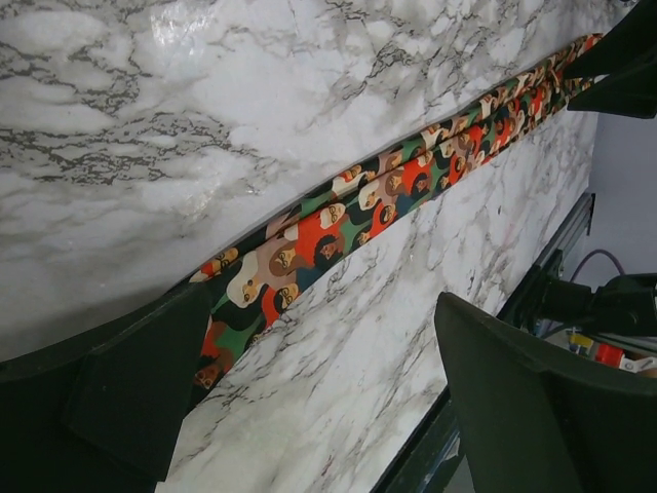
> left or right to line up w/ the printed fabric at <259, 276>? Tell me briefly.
My answer: left.
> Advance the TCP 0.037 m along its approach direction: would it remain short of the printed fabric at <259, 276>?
No.
